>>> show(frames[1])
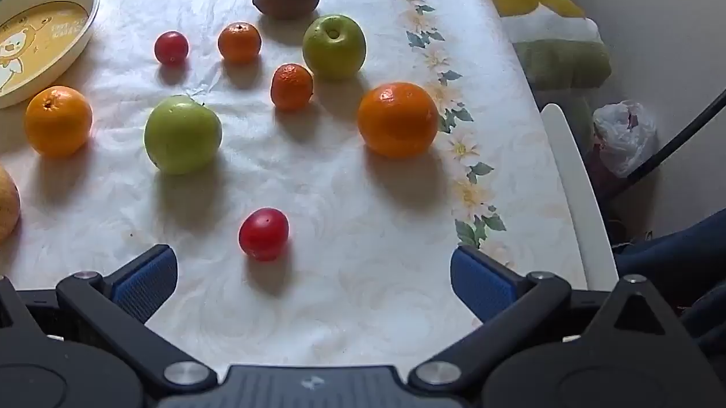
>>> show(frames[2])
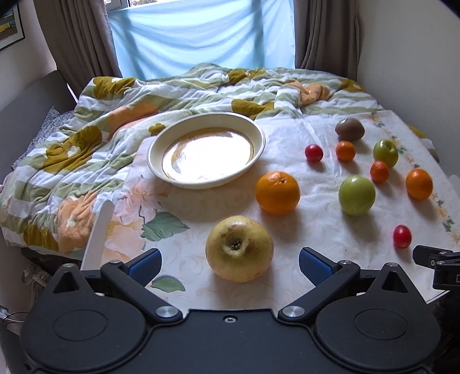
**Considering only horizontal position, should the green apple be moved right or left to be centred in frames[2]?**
left

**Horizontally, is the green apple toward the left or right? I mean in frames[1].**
left

